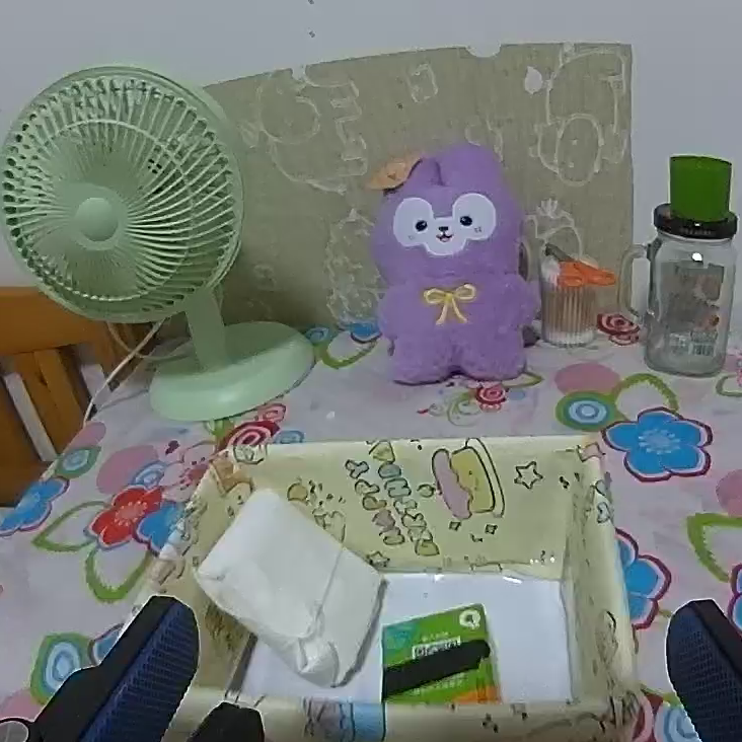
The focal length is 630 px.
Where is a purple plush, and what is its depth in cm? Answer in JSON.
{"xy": [455, 308], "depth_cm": 51.6}
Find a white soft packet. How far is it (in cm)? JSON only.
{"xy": [275, 570], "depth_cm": 28.8}
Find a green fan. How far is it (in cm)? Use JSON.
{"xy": [118, 171], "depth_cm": 37.4}
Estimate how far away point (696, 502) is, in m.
0.39
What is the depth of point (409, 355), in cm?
53.8
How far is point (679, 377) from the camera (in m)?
0.52
